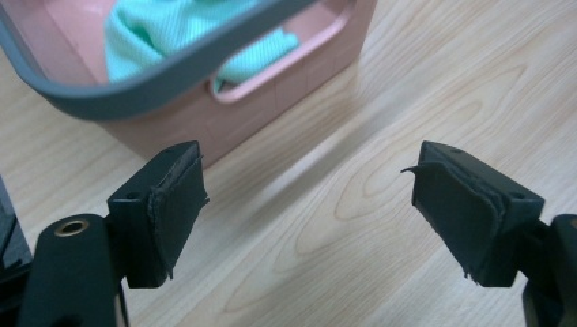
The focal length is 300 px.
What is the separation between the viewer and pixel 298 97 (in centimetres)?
19.5

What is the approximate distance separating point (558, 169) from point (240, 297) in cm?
19.8

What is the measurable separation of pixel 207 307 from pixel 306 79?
5.52 inches

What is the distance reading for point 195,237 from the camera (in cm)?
16.7

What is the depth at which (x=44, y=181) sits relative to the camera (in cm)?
18.6

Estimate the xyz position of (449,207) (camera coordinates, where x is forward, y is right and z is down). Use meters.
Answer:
(0.085, 0.047, 0.013)

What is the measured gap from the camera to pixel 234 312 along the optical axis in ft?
0.492

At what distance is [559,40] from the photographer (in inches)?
8.46

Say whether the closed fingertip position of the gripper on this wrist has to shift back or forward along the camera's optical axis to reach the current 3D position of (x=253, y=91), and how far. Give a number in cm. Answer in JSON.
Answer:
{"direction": "forward", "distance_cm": 4.2}

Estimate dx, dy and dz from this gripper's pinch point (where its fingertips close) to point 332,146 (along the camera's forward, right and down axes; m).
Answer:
(0.075, 0.018, -0.013)

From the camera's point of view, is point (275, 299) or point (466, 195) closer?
point (466, 195)

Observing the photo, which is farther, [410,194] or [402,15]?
[402,15]

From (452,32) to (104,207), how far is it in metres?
0.272

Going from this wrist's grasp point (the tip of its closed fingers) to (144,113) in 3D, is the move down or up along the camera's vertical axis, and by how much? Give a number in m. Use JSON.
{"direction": "up", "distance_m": 0.020}

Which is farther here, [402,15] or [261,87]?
[402,15]

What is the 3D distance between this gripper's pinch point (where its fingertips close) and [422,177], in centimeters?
3.8

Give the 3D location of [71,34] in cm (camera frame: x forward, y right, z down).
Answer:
(23.7, -17.6, -10.5)

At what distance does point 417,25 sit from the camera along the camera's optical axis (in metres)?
0.228

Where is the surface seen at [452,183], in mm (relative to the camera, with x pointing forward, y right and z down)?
(84, 47, 6)

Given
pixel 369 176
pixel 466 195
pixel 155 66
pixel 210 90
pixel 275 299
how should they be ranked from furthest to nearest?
1. pixel 369 176
2. pixel 275 299
3. pixel 210 90
4. pixel 155 66
5. pixel 466 195

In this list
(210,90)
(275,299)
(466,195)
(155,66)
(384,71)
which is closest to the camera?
(466,195)

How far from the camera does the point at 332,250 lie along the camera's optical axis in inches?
6.32

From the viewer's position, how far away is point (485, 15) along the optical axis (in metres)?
0.229

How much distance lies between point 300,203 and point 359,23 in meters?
0.115

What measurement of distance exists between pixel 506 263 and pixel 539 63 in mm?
209

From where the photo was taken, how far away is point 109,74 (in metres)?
0.188

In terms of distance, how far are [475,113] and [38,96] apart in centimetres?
30.6
